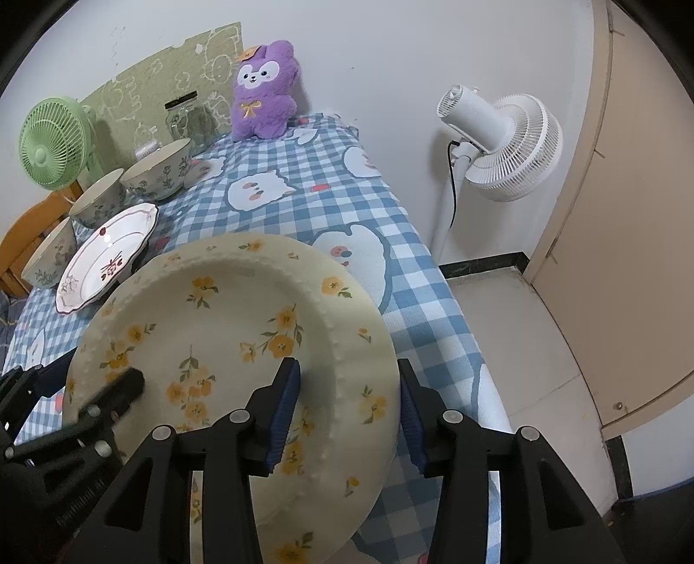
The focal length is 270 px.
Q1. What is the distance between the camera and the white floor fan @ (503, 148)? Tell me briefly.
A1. Somewhere near 41.7 cm.

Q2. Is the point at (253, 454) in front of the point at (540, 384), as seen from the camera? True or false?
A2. True

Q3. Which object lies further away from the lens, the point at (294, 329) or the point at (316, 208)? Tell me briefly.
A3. It would be the point at (316, 208).

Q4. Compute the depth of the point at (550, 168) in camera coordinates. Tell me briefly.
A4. Depth: 35.5 cm.

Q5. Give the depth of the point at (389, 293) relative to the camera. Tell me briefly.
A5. About 18.3 cm from the camera.

